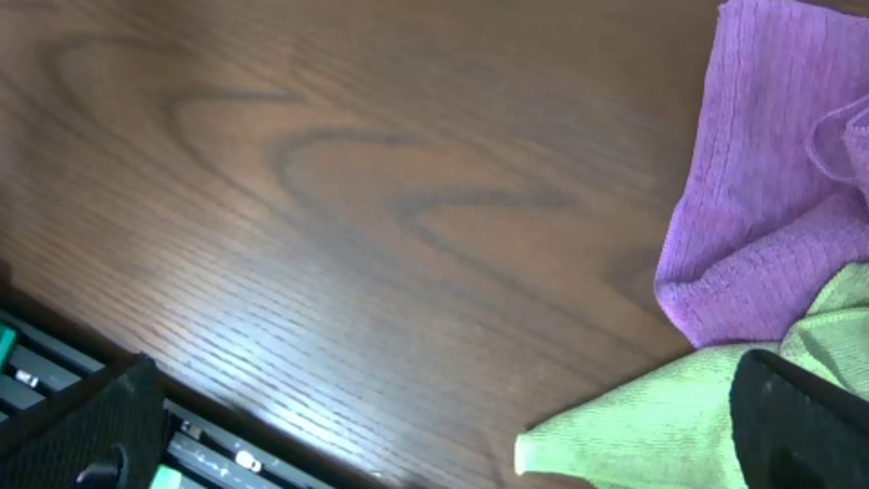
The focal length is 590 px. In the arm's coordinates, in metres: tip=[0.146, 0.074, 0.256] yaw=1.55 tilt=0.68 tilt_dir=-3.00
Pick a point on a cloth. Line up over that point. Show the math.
Cloth: pixel (860, 149)
Spot straight below the gripper: (498, 348)
Error right in the picture ~ 0.184 m
Error up in the picture ~ 0.099 m
Picture right, in the arm's axes = (cos(yaw), sin(yaw)) = (cos(1.55), sin(1.55)) = (0.021, 1.000)
Picture up, in the arm's axes = (-sin(yaw), cos(yaw)) = (-1.000, 0.021)
Move = error right * picture right + error up * picture up = 0.184 * (0.021, 1.000) + 0.099 * (-1.000, 0.021) = (-0.095, 0.186) m
Target = tip + move = (0.146, 0.074) + (-0.095, 0.186) = (0.051, 0.260) m
Length of the move = sqrt((-0.095)**2 + 0.186**2) = 0.209 m
Lined up before the move (within 0.02 m)? 0.209 >= 0.02, so no
